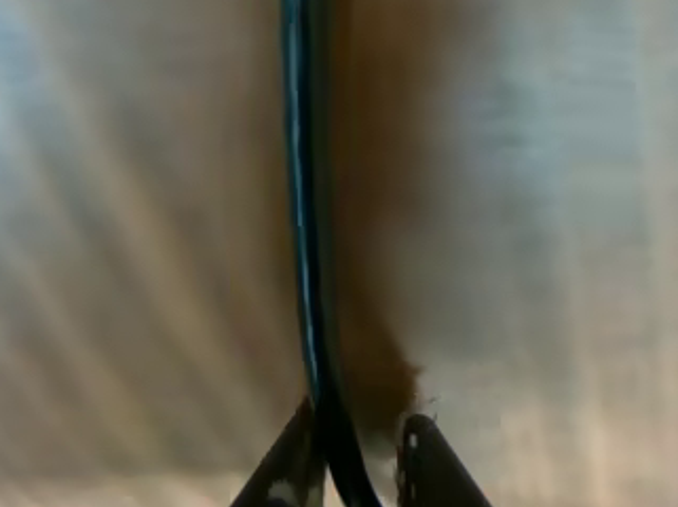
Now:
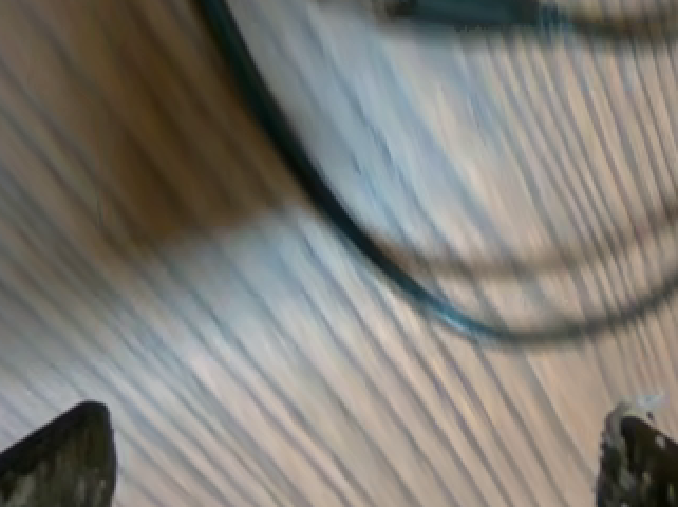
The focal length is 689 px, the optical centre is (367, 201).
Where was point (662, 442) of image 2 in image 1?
on the gripper
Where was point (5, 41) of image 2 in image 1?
out of view
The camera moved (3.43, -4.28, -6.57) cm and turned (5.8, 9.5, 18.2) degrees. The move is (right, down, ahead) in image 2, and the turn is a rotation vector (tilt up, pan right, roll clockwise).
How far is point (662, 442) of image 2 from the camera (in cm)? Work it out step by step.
Match in image 1: it moves with the camera, so can't triangulate
Estimated depth: about 8.3 cm
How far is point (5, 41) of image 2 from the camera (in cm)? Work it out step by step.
Match in image 1: out of view, so can't triangulate
Estimated depth: about 10.5 cm
